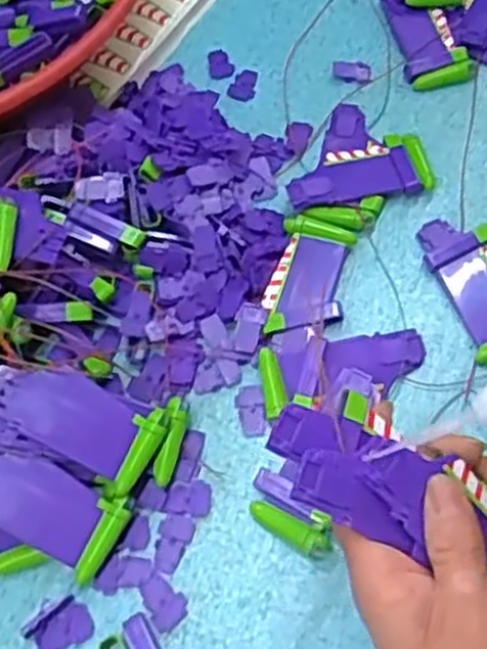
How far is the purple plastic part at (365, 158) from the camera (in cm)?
50.1
